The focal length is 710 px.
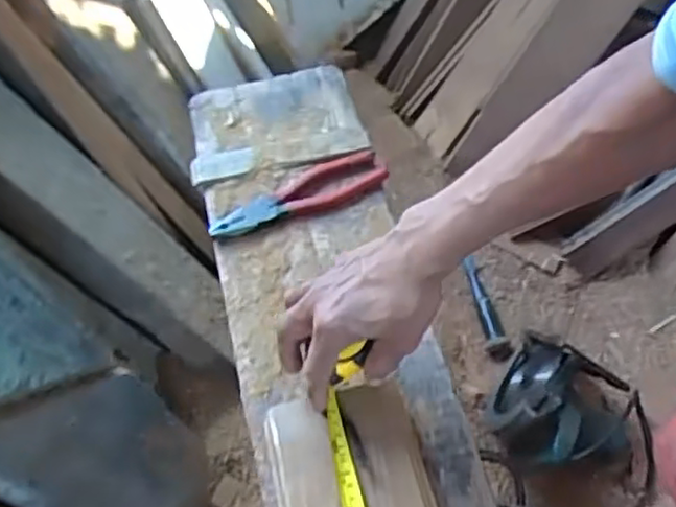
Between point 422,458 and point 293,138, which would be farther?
point 293,138

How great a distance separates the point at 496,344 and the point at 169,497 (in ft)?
2.019

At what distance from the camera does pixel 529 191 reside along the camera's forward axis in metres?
0.460

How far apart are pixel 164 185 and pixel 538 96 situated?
2.385 ft

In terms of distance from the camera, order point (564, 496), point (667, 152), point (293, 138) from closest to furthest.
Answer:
point (667, 152) → point (293, 138) → point (564, 496)

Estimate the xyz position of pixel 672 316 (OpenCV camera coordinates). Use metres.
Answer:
(0.631, 0.118, 1.328)

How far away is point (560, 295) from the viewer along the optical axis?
4.419 feet

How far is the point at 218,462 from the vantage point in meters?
1.096

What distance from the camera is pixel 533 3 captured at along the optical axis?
130.8cm

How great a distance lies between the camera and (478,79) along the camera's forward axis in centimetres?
145.1

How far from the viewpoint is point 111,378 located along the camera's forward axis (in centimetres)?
89.0

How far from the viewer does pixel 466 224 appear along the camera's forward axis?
1.564 ft

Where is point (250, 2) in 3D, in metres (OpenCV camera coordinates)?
(-0.151, -0.434, 1.238)

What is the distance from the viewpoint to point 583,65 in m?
1.318

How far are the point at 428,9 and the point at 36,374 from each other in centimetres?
110.1

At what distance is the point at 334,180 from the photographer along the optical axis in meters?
0.761

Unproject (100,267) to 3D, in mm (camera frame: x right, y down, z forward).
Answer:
(-315, 18, 955)

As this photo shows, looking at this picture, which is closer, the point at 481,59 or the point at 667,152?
the point at 667,152

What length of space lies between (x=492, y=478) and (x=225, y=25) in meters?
0.868

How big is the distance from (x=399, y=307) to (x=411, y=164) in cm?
95.8

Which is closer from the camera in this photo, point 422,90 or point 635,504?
point 635,504

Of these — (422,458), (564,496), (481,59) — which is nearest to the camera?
(422,458)

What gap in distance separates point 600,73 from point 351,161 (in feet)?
1.177
